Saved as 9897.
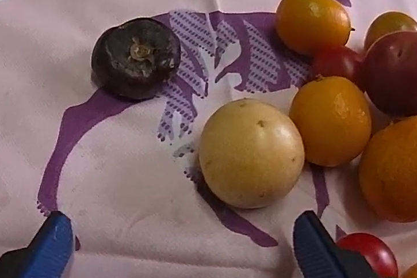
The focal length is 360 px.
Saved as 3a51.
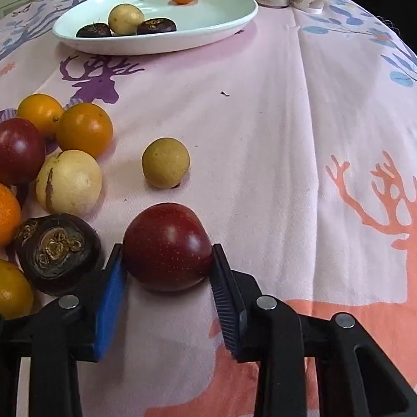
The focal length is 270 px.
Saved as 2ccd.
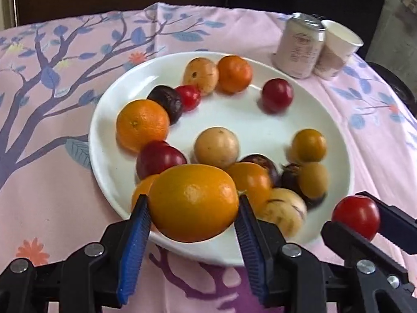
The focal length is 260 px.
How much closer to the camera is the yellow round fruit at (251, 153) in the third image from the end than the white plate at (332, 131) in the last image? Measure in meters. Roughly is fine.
0.14 m
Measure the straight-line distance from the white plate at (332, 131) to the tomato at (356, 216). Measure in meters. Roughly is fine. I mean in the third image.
0.17 m
